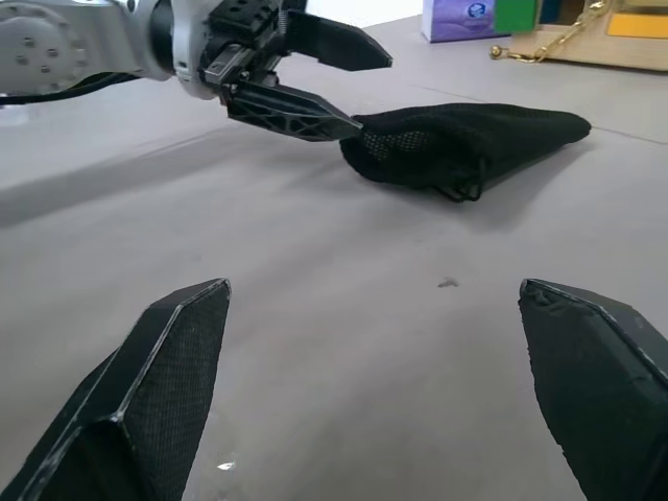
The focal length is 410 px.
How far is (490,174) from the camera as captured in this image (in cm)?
21.4

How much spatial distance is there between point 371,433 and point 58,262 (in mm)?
187

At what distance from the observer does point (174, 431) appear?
0.068 metres

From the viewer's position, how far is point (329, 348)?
0.147 m

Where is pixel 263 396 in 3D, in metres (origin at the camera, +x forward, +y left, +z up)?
(0.134, 0.022, -0.047)

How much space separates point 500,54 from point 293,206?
345 mm

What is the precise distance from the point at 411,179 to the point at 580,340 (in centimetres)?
16.3

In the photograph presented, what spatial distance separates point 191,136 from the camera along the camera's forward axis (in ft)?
1.112

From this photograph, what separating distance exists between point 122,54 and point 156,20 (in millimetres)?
30

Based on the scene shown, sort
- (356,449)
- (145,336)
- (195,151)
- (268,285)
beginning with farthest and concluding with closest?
(195,151), (268,285), (356,449), (145,336)

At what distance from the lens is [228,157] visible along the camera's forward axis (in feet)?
0.974

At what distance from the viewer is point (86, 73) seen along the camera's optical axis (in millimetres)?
241

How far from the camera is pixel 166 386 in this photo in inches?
2.63

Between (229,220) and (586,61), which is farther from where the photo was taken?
(586,61)

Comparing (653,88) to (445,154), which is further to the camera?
(653,88)

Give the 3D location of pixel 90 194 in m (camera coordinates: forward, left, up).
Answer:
(0.274, 0.162, 0.039)

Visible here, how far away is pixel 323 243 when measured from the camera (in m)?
0.199

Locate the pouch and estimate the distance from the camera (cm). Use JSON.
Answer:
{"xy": [470, 141], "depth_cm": 20.4}
